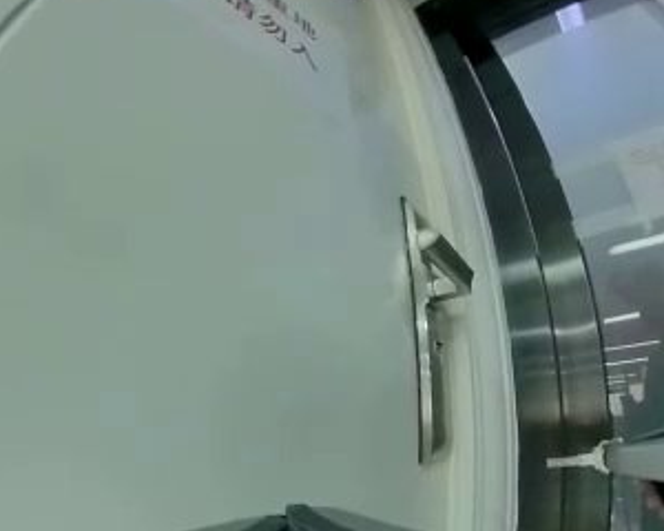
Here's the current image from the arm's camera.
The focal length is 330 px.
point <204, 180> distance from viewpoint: 8.6 inches.
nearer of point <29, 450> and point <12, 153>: Point <29, 450>.
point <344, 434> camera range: 9.5 inches.
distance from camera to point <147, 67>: 8.3 inches.
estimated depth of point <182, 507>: 5.1 inches.
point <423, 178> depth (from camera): 22.6 inches.
